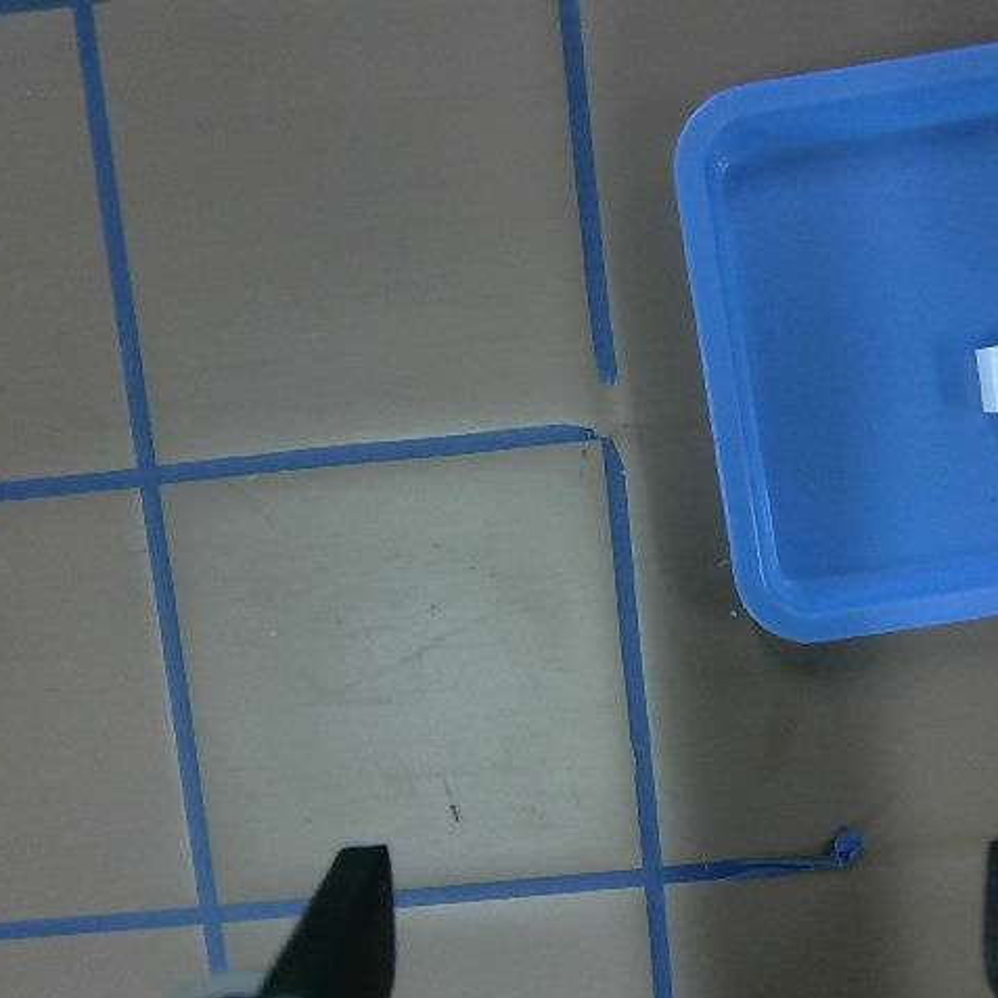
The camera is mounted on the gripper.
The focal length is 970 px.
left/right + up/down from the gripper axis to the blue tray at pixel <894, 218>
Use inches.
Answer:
It's 5.0in right and 6.5in up.
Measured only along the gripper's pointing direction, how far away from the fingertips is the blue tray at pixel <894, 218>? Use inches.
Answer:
Looks like 13.5in.
